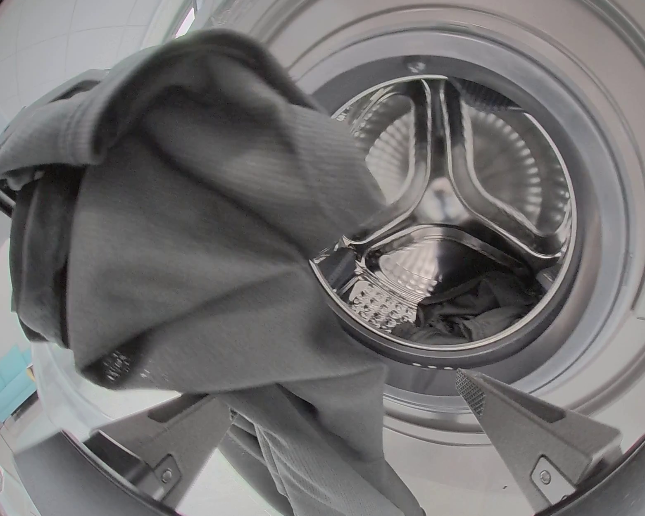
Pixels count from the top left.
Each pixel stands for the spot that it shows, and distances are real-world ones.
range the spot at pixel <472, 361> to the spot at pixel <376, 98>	46.7 centimeters
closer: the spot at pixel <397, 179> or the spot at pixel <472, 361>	the spot at pixel <472, 361>
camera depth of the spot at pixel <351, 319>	29.8 centimeters
